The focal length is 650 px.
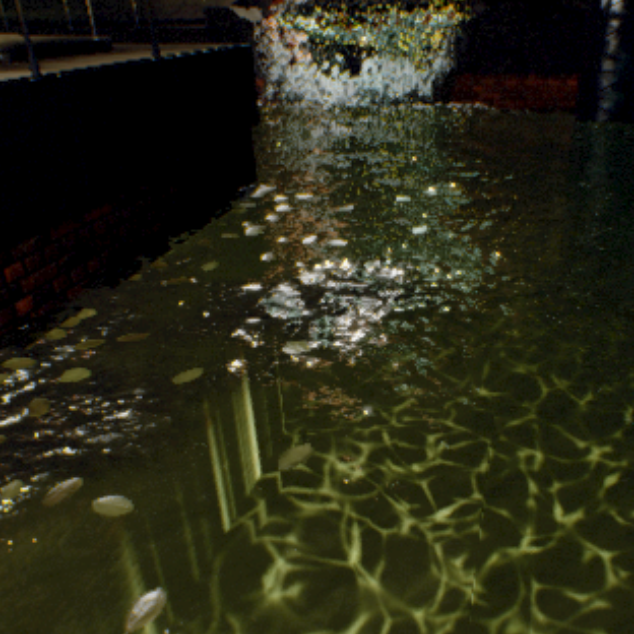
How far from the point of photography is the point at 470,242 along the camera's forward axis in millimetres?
11027

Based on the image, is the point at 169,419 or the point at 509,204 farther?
the point at 509,204

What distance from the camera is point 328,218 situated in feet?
39.0

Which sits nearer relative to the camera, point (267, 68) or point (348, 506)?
point (348, 506)

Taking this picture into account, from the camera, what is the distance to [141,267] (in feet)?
14.7

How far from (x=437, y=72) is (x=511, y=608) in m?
7.64

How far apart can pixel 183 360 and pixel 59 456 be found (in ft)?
4.92

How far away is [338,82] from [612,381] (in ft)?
21.4

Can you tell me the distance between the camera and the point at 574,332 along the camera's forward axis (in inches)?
413

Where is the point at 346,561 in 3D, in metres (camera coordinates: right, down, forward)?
(0.33, 2.54, 6.63)

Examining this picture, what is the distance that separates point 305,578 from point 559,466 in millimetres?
4012

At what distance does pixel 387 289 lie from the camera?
38.3 feet

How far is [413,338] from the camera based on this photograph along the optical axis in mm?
10982

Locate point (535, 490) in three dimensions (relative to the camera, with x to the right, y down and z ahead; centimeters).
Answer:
(281, 222, 796)

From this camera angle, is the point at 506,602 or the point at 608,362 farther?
the point at 608,362

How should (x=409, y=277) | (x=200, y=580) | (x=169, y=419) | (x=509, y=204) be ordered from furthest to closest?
(x=409, y=277) → (x=509, y=204) → (x=200, y=580) → (x=169, y=419)

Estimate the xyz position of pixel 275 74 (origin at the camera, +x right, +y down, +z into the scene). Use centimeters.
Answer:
(-61, -390, 1081)

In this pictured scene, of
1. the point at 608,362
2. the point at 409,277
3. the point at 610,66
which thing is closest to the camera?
the point at 610,66

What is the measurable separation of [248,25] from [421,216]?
4.07 metres

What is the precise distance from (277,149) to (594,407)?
6.73 meters

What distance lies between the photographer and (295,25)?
38.0 ft

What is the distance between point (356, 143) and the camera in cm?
1114

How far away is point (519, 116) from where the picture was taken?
32.6ft
